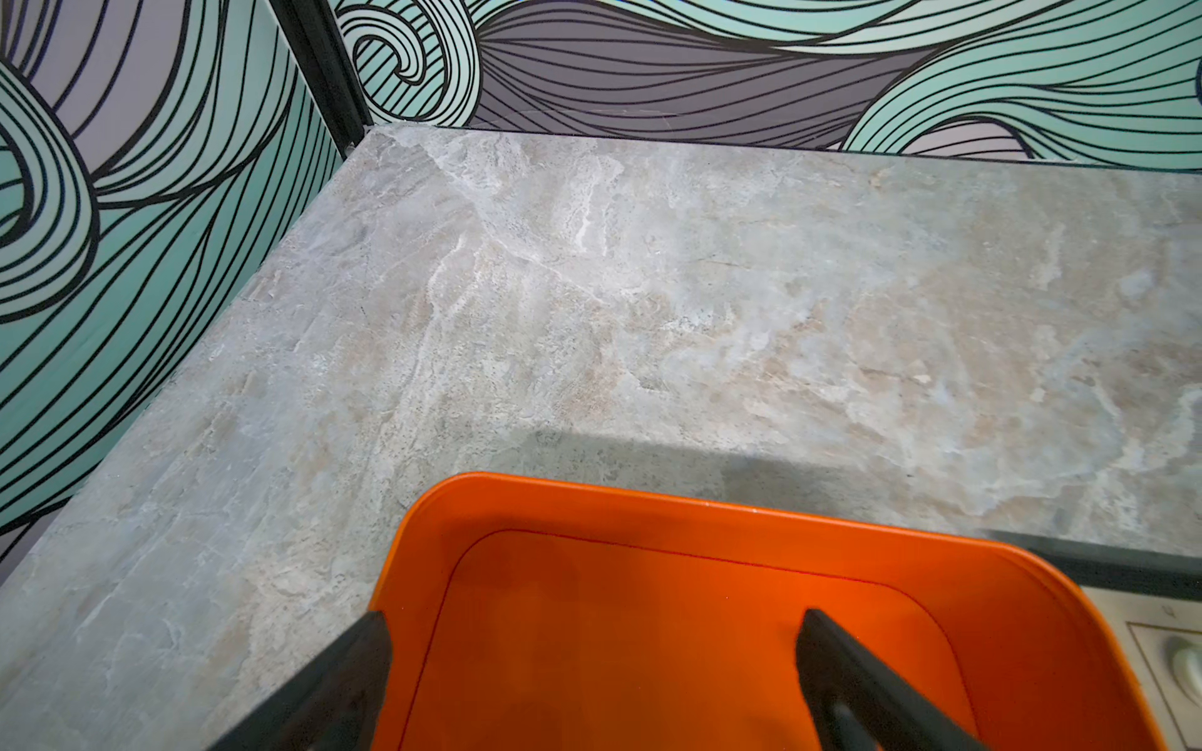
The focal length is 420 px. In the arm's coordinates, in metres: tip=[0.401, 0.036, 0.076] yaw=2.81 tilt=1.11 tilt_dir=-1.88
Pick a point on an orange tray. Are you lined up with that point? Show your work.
Orange tray: pixel (595, 616)
Where the gripper would land if lowered straight down: (594, 664)
Offset right in the picture ~ 0.000 m
Offset up in the picture ~ 0.014 m
Picture right, in the arm's axes = (cos(yaw), sin(yaw)) = (cos(2.81), sin(2.81)) = (-0.946, 0.326)
Picture up, in the arm's axes = (-sin(yaw), cos(yaw)) = (-0.326, -0.946)
Move = offset right * picture right + offset up * picture up = 0.000 * (-0.946, 0.326) + 0.014 * (-0.326, -0.946) = (-0.005, -0.013) m
New position = tip + move = (0.401, 0.036) + (-0.005, -0.013) = (0.396, 0.023) m
Distance to move = sqrt((-0.005)**2 + (-0.013)**2) = 0.014 m
Lined up (within 0.02 m)? 0.014 < 0.02, so yes
